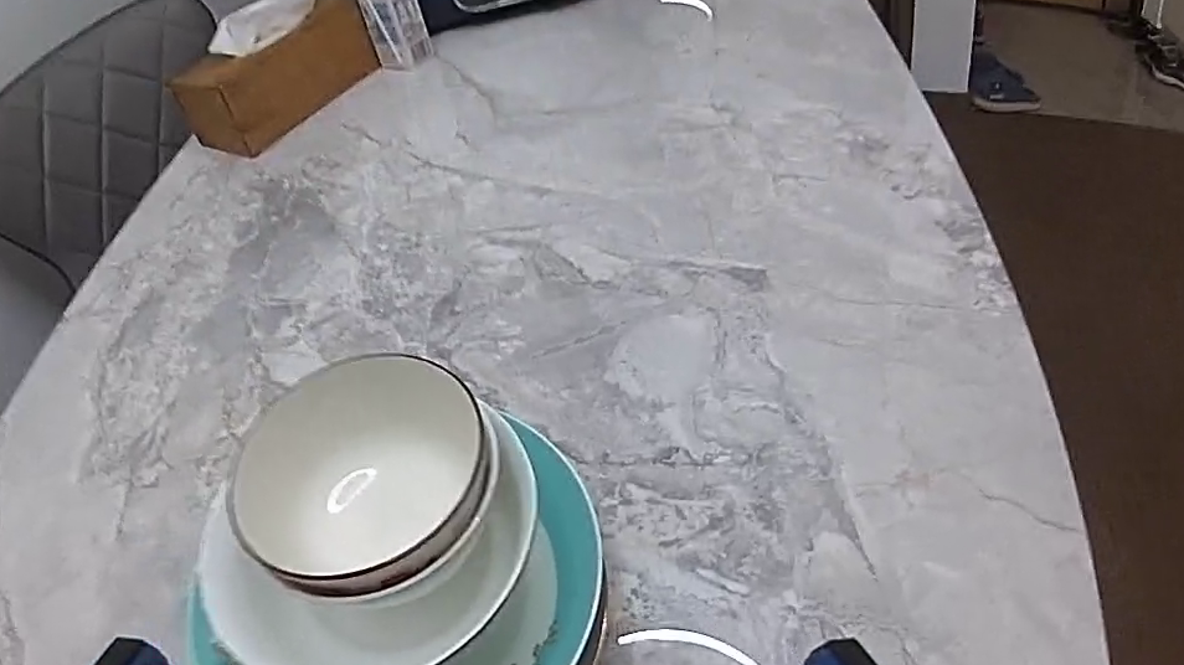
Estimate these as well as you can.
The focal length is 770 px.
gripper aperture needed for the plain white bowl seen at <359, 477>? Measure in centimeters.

Best guess: 11.5 cm.

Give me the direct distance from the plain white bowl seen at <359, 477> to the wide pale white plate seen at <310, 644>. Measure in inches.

Best guess: 2.9 in.

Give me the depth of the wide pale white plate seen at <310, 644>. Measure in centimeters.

About 30.5 cm.

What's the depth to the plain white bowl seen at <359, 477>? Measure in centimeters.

Its depth is about 32.5 cm.

